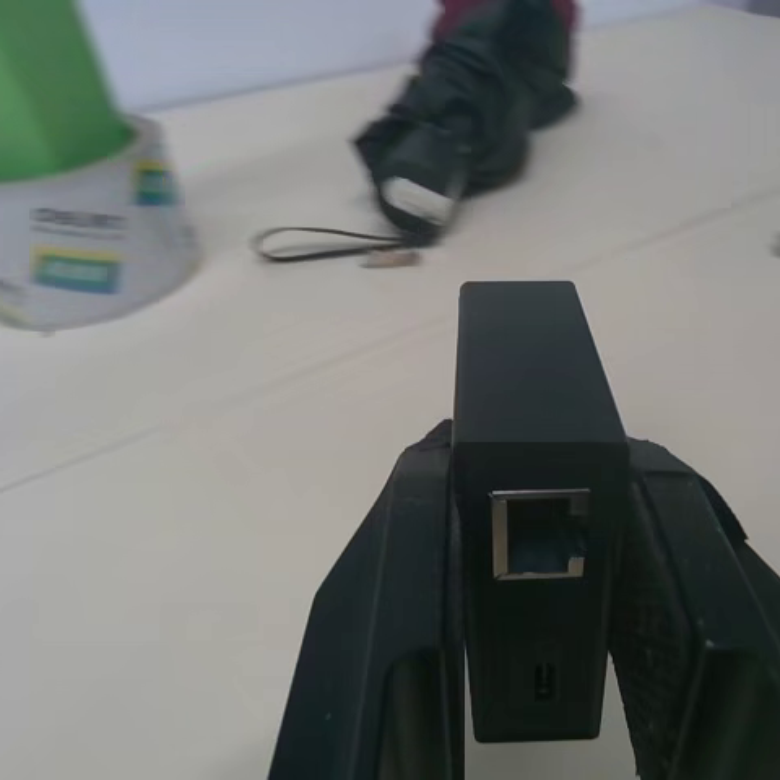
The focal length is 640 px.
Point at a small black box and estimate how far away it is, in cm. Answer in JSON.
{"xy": [541, 455], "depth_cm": 6.9}
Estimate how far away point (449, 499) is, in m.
0.07
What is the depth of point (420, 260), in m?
0.31
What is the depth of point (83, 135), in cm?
28.2
